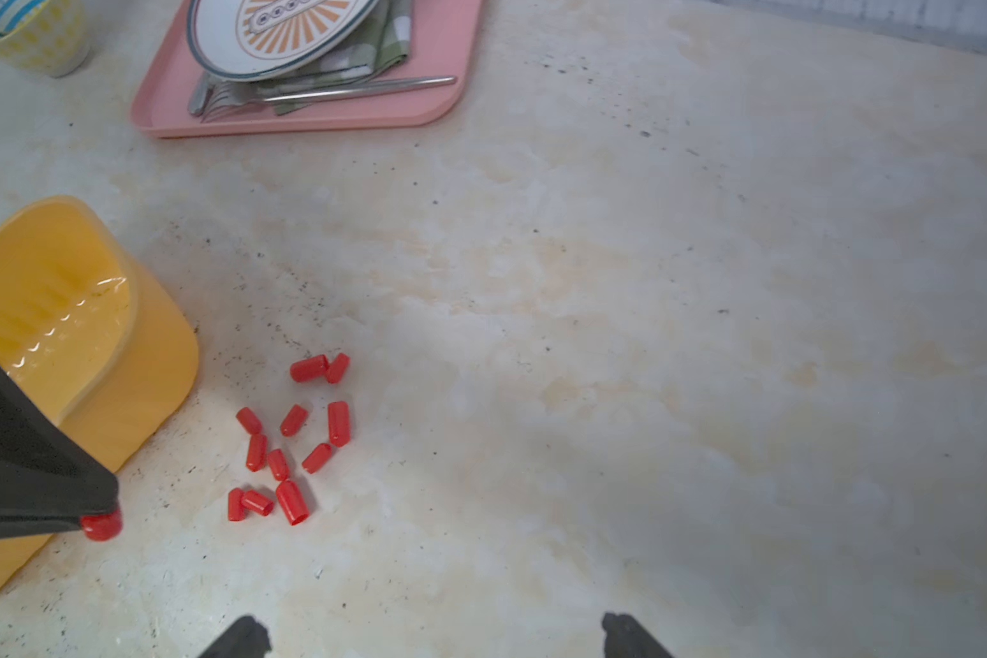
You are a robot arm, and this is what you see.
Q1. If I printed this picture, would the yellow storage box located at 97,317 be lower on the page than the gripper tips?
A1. No

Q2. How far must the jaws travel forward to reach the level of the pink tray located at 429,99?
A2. Approximately 30.5 cm

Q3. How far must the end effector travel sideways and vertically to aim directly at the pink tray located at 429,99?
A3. Left by 0.9 cm / up by 11.7 cm

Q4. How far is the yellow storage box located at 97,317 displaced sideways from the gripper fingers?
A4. Left by 25.6 cm

